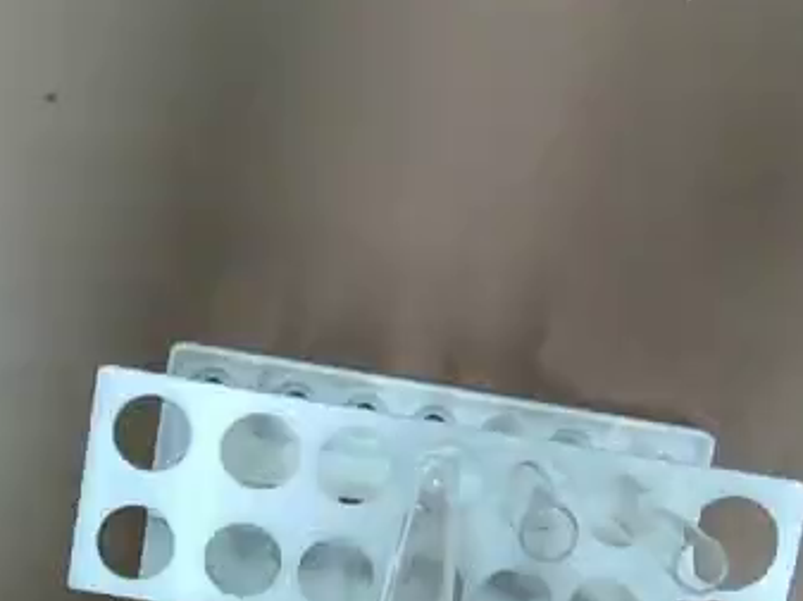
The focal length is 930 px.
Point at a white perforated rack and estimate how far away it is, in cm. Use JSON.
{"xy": [275, 497], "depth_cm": 27.5}
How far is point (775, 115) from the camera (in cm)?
37.0
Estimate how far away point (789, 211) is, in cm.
37.4
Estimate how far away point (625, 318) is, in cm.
37.5
